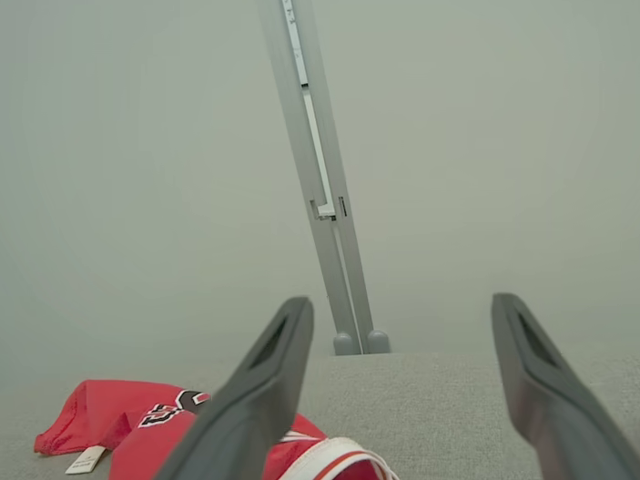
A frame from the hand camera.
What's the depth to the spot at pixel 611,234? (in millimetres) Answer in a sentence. From the lens, the spot at pixel 611,234 is about 676 millimetres away.
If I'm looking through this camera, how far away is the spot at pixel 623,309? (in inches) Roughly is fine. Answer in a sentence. Measured from the camera, the spot at pixel 623,309 is 28 inches away.
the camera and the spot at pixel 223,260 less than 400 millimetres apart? No
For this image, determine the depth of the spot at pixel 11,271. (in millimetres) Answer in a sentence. From the lens, the spot at pixel 11,271 is about 1060 millimetres away.
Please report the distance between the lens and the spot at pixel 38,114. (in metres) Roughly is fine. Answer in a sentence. Seen from the camera, the spot at pixel 38,114 lies at a depth of 0.93 metres.
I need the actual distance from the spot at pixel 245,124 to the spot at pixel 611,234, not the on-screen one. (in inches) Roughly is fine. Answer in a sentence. The straight-line distance between the spot at pixel 245,124 and the spot at pixel 611,234 is 25 inches.
